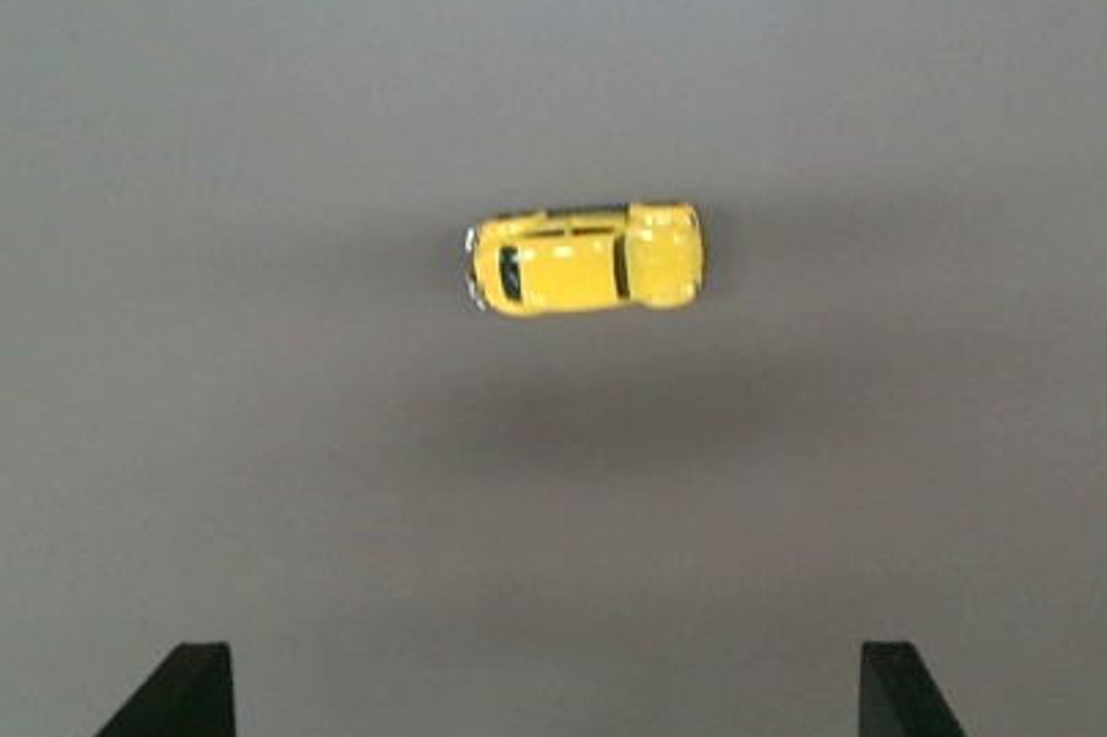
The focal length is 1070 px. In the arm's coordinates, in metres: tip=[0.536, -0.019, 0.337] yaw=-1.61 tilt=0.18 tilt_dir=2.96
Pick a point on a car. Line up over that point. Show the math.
Car: at (585, 261)
Where the gripper would land: (611, 197)
Offset right in the picture ≈ -0.011 m
Offset up in the picture ≈ -0.022 m
Picture right, in the arm's axes = (cos(yaw), sin(yaw)) = (cos(-1.61), sin(-1.61)) = (-0.039, -0.999)
Picture up, in the arm's axes = (-sin(yaw), cos(yaw)) = (0.999, -0.039)
Move = offset right × picture right + offset up × picture up = -0.011 × (-0.039, -0.999) + (-0.022) × (0.999, -0.039) = (-0.022, 0.012) m
Goal = tip + move = (0.536, -0.019) + (-0.022, 0.012) = (0.514, -0.007) m
Length of the move = √((-0.022)² + 0.012²) = 0.025 m
Lined up before moving (within 0.02 m)? 0.025 ≥ 0.02, so no
